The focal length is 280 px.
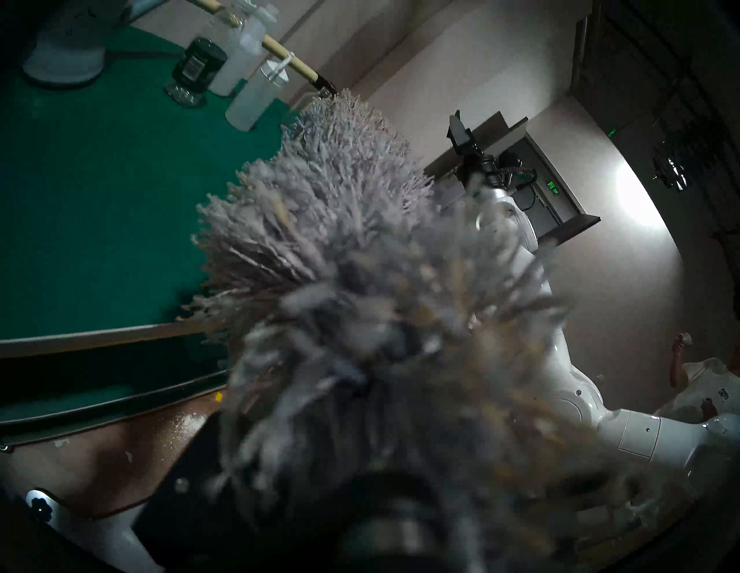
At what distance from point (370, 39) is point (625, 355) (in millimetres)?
4160

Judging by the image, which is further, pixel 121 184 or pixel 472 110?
pixel 472 110

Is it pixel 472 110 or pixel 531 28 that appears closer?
pixel 531 28

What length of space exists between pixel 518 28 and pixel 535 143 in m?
2.15

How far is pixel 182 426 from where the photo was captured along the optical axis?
77.6 centimetres

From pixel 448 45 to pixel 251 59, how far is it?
6.304 feet

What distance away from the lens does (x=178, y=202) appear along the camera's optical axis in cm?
30.3

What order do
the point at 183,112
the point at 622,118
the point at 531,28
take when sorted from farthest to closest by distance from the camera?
the point at 622,118 > the point at 531,28 > the point at 183,112

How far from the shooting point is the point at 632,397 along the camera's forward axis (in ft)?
9.09

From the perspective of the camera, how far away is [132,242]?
0.24 meters

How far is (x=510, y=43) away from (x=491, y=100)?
104.2cm

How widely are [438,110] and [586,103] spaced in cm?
278.5

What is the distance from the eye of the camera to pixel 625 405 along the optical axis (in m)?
2.81

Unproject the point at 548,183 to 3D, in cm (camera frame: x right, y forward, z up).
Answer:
(278.6, 393.5, 153.4)

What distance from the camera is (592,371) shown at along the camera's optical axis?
3050mm

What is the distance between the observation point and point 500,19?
5.194 feet

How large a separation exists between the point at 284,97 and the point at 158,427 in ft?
6.47

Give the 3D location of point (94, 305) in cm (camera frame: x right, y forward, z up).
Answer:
(-21.2, 18.7, -1.6)

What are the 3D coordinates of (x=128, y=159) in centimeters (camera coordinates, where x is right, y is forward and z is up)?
(-26.4, 26.9, 14.1)

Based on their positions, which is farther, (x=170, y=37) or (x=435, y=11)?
(x=435, y=11)

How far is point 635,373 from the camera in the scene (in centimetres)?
278.3

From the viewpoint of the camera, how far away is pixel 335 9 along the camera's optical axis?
1.34 metres

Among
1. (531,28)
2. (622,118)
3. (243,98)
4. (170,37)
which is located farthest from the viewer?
(622,118)
